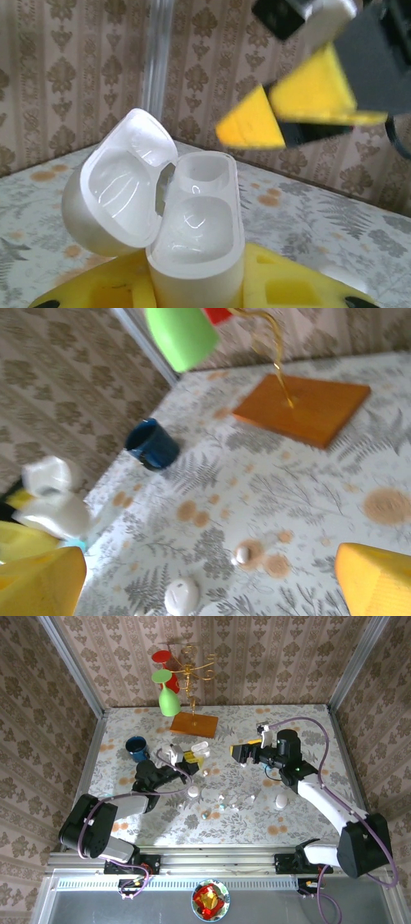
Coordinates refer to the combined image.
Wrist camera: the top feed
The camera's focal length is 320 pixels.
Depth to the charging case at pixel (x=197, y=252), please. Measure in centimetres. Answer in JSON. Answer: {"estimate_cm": 6.8}
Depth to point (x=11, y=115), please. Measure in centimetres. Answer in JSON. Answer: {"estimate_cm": 53.2}
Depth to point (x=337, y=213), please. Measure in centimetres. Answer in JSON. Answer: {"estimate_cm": 60.5}
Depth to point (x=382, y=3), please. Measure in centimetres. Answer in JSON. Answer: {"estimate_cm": 16.8}
